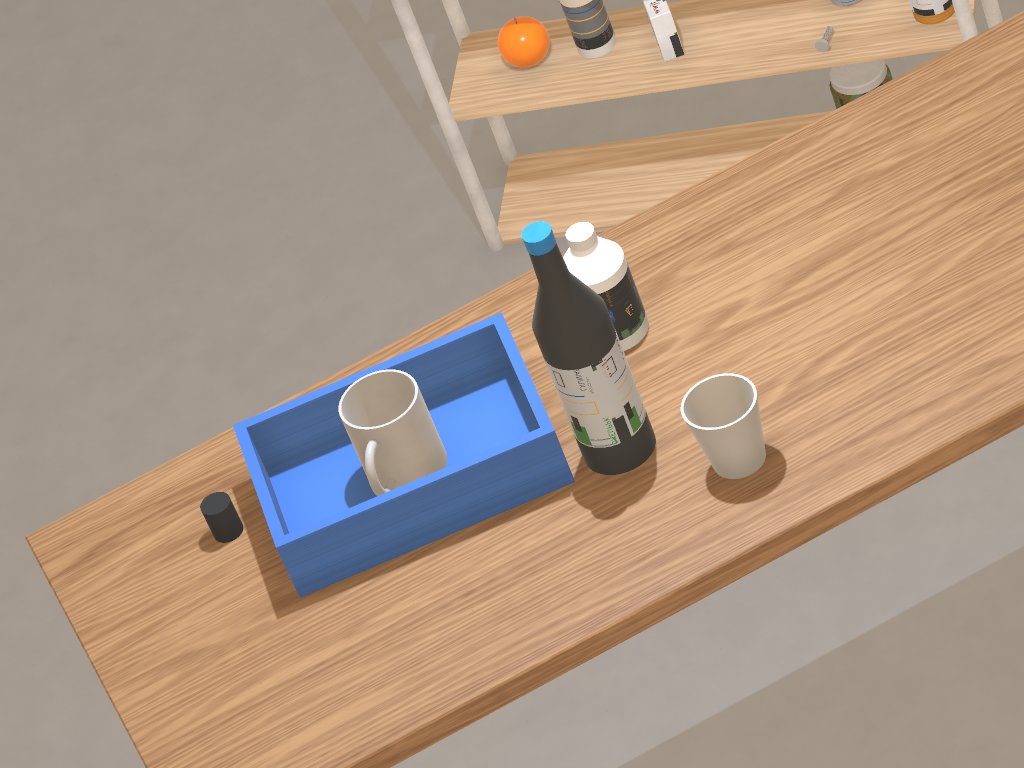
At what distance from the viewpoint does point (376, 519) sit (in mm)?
4097

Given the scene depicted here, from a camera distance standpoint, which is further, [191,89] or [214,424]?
[191,89]

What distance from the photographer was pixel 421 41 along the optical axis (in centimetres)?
545.6

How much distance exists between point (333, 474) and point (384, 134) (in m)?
1.775

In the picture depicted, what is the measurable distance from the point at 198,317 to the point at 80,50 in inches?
28.38

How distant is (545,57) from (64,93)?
3.255 ft

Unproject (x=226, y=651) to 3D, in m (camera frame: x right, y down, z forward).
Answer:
(-0.285, 0.267, 4.109)

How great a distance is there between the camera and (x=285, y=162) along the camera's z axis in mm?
5982

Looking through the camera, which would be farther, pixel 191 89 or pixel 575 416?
pixel 191 89

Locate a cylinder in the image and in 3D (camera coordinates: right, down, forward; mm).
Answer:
[221,517], at (-296, 136, 4200)

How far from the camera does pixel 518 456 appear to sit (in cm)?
409.7

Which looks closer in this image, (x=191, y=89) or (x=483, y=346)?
(x=483, y=346)

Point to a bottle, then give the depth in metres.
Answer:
[607,280], 4.194 metres

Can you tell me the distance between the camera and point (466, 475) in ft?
13.431

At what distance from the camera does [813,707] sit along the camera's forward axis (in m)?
4.930

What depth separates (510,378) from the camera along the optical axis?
14.018ft

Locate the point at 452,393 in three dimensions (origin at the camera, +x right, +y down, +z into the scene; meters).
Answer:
(-0.062, 0.010, 4.273)

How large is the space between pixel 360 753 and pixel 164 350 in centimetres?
187.7

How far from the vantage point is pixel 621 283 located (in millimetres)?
4209
